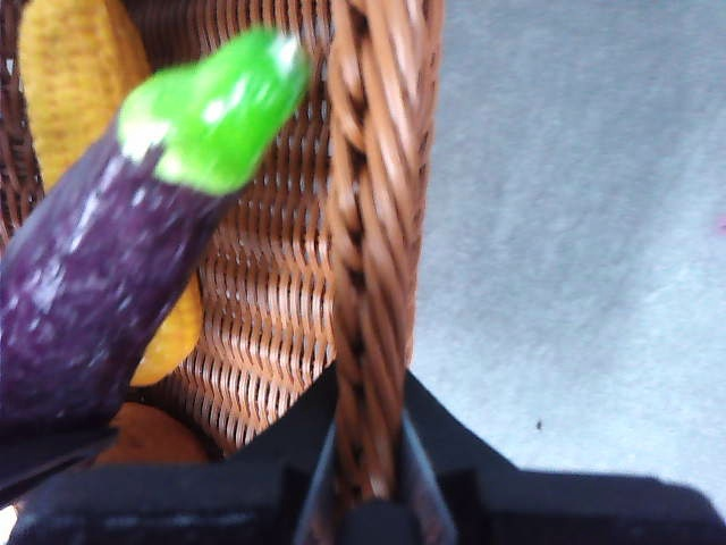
Say the depth of point x=507, y=203. Give it in cm. -> About 26.7 centimetres from the camera.
Say the depth of point x=305, y=292. Give it in cm. -> About 18.2 centimetres from the camera.
Say the depth of point x=682, y=65. Give it in cm. -> About 23.3 centimetres from the camera.
Say the depth of point x=638, y=56. Give it in cm. -> About 23.8 centimetres from the camera.
Say the depth of point x=438, y=143. Give it in cm. -> About 27.1 centimetres from the camera.
Say the depth of point x=67, y=252. Give it in cm. -> About 13.7 centimetres from the camera.
